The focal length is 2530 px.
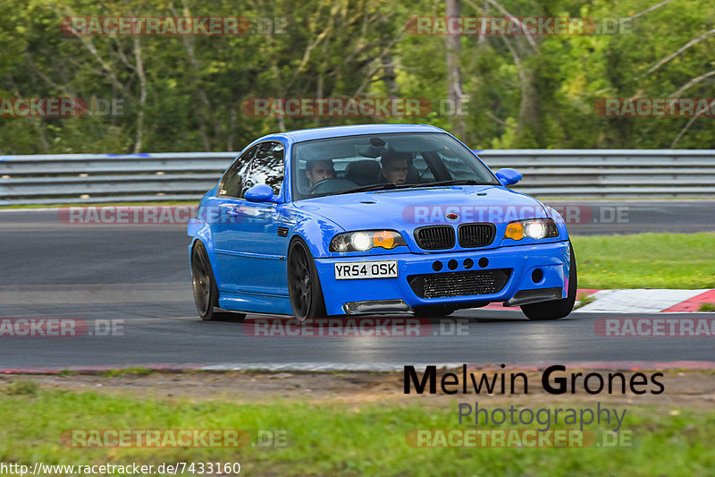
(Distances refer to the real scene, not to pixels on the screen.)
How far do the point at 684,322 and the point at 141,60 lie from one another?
37261 mm

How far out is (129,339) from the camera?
63.9 feet

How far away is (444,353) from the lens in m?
15.8

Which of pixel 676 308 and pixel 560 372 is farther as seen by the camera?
pixel 676 308

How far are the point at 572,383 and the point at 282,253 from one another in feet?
21.1

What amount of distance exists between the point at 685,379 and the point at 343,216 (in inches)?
206

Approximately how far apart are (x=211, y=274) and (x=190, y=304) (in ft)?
10.1

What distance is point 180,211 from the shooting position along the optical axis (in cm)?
4100

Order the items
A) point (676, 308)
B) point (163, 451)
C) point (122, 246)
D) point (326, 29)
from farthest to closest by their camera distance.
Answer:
point (326, 29) → point (122, 246) → point (676, 308) → point (163, 451)

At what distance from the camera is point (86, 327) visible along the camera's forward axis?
2134 centimetres

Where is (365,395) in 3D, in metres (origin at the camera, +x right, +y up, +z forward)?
(0.04, -0.82, 13.33)

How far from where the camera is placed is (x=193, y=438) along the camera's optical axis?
1127cm

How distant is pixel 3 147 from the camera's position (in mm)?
52812

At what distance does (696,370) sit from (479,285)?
432 centimetres

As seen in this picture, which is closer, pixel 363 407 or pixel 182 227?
pixel 363 407

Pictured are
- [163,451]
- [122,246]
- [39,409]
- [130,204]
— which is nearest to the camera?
[163,451]

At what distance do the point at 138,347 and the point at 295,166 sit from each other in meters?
2.54

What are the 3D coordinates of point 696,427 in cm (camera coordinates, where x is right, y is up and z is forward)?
(141, -78, 1051)

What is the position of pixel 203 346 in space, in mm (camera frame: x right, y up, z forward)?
(-1106, -776, 18187)

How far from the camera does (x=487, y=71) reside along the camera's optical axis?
54.0 meters

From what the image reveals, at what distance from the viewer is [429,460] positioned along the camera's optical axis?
32.7 feet

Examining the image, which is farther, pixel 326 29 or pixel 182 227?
pixel 326 29

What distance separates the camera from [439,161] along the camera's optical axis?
67.4 feet
